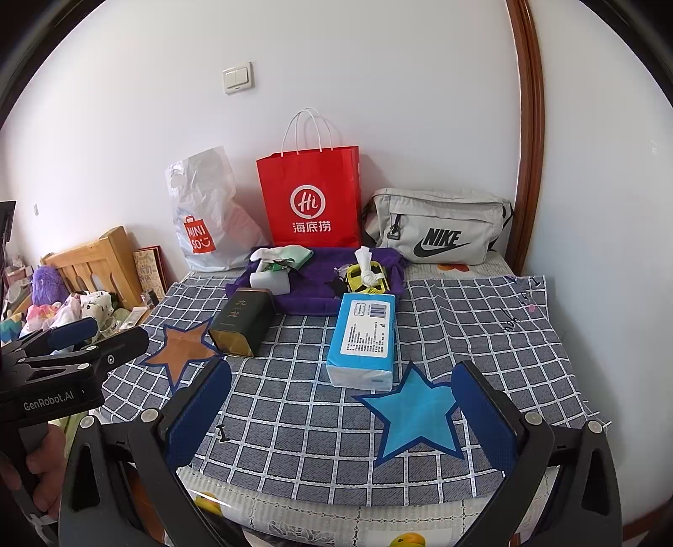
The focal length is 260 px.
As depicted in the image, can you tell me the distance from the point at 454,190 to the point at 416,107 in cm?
25.8

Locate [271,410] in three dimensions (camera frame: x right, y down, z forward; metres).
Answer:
(-0.100, 0.177, 0.333)

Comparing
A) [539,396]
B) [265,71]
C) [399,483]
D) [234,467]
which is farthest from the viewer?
[265,71]

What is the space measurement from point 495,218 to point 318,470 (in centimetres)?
65.1

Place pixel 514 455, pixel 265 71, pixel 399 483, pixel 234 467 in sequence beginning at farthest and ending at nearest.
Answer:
pixel 265 71, pixel 234 467, pixel 399 483, pixel 514 455

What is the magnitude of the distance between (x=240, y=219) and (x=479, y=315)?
23.17 inches

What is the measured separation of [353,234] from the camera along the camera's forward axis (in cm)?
62.9

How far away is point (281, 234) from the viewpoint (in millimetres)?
654

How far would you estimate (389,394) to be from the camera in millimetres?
345

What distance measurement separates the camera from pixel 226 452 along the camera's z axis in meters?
0.27

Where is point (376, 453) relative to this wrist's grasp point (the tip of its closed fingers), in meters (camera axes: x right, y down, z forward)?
(0.042, 0.171, 0.143)

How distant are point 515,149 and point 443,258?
1.366ft

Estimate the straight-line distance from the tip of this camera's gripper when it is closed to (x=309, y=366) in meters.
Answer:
0.29

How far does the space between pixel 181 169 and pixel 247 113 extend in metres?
0.26

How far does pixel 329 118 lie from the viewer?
0.57 metres

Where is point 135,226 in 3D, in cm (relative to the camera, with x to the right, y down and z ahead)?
(-84.8, -24.6, 79.5)

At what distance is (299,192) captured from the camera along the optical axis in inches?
22.74

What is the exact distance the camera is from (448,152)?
59.3 cm

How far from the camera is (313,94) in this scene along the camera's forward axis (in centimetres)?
53.6

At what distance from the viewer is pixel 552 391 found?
11.25 inches

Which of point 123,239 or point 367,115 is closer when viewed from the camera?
point 367,115

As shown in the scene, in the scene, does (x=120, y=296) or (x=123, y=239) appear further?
(x=120, y=296)

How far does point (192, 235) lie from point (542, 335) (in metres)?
0.83

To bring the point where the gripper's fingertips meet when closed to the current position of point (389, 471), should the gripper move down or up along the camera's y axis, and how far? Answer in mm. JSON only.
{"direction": "down", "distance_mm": 184}

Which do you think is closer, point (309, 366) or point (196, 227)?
point (309, 366)

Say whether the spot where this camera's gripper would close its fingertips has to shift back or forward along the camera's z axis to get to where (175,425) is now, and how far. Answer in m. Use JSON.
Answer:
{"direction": "back", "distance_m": 0.070}

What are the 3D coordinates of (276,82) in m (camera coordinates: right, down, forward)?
(-0.173, -0.544, 0.517)
